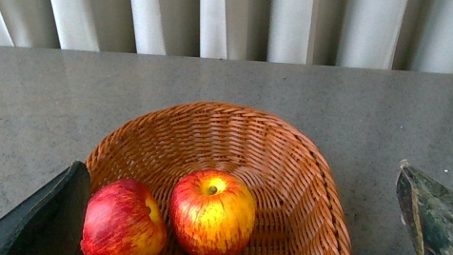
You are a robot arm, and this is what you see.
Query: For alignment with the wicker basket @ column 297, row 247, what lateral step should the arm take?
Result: right: 7.0 cm
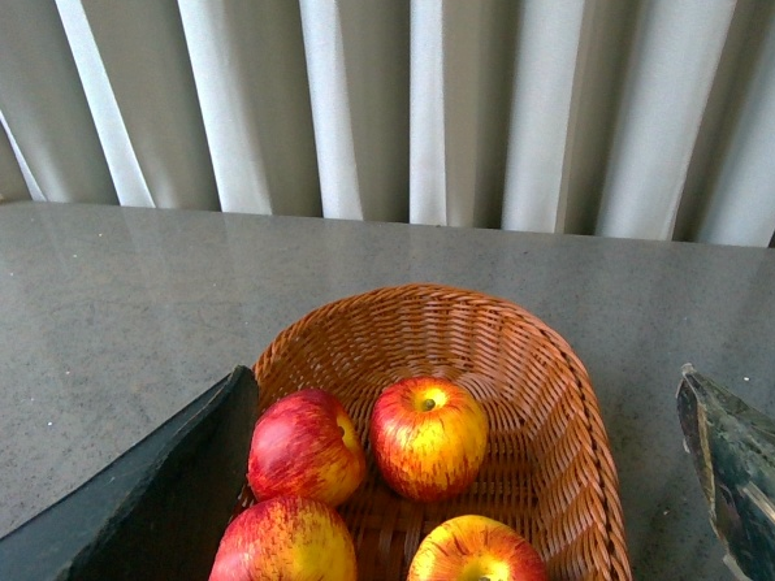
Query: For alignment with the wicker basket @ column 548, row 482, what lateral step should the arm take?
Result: right: 7.4 cm
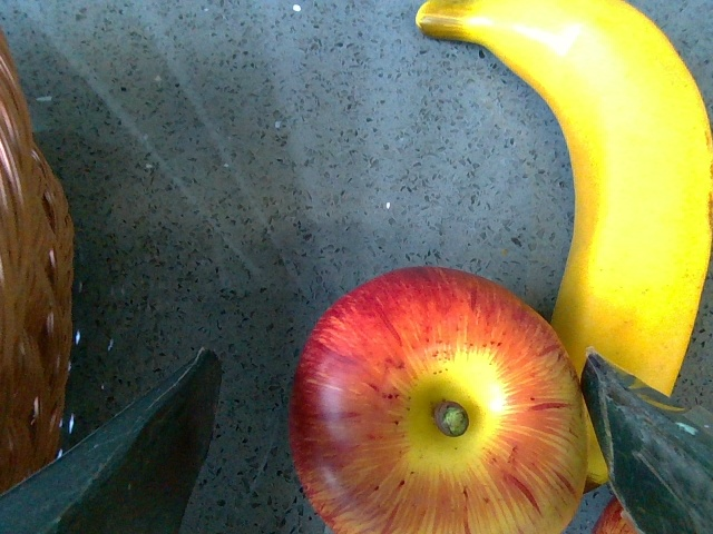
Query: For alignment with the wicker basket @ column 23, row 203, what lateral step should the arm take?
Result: left: 8.3 cm
